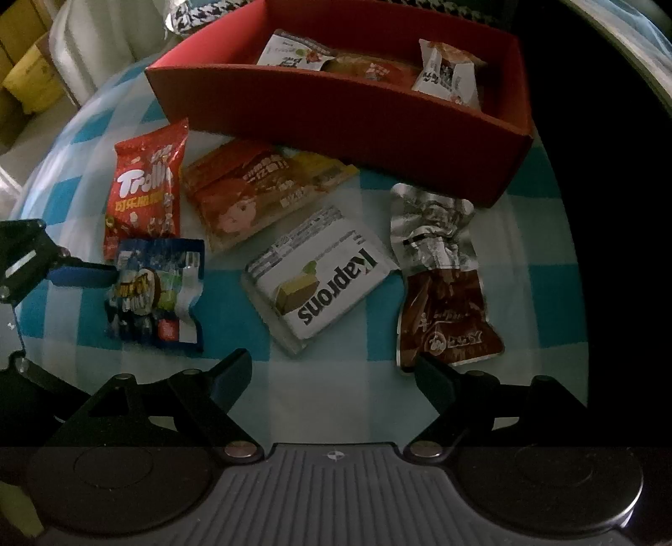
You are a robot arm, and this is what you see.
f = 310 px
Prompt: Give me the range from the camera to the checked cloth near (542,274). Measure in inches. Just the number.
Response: 7.0

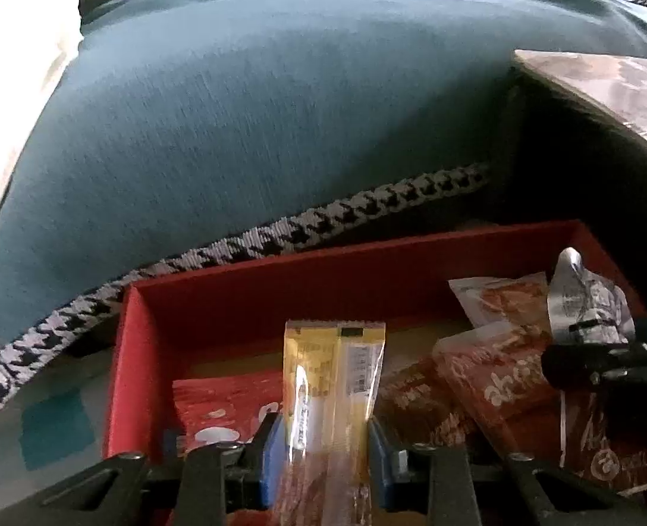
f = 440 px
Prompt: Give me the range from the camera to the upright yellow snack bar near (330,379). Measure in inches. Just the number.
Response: 6.1

